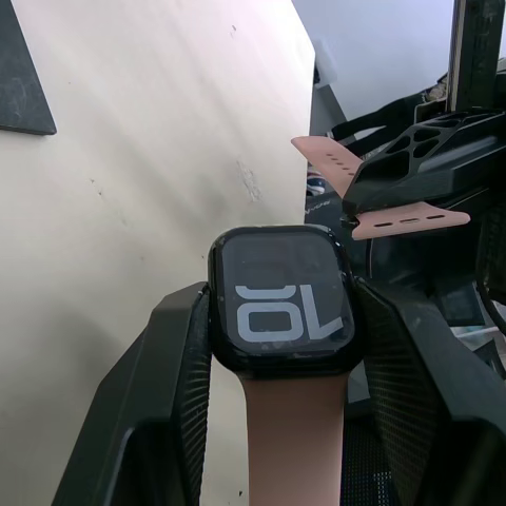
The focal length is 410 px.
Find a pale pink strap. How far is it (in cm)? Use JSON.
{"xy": [293, 415], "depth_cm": 9.0}
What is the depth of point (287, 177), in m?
0.283
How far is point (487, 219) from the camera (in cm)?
16.4
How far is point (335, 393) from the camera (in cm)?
8.8
